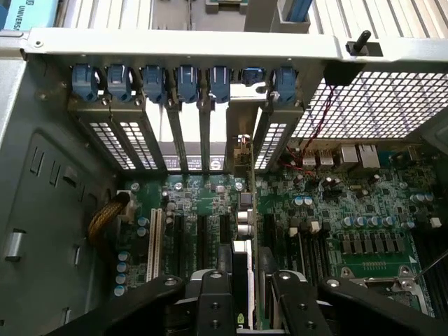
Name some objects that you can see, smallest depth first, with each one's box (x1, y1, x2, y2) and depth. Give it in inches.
green computer motherboard: [118, 166, 438, 316]; 10.2 in
light blue box: [4, 0, 58, 31]; 13.0 in

